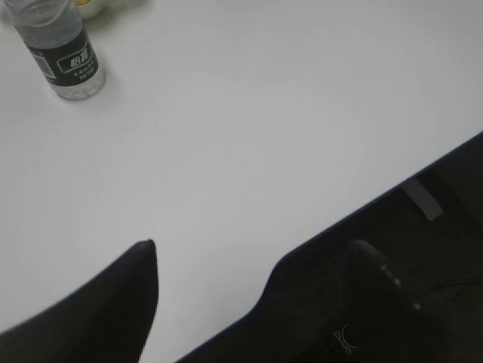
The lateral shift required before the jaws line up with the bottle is 18.1 cm to the left.
